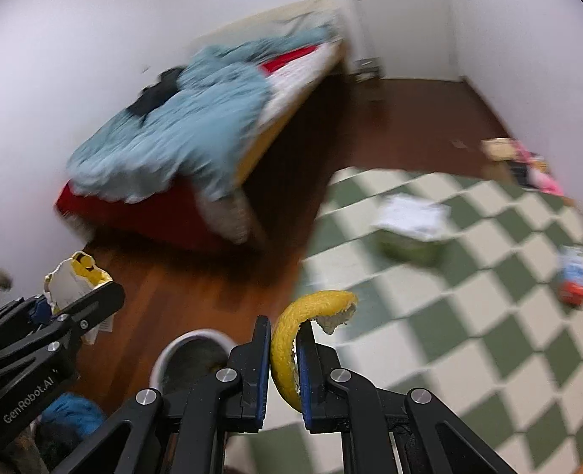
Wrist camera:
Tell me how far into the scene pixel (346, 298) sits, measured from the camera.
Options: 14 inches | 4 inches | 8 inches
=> 4 inches
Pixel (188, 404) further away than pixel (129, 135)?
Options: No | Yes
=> No
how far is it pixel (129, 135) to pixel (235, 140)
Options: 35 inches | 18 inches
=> 35 inches
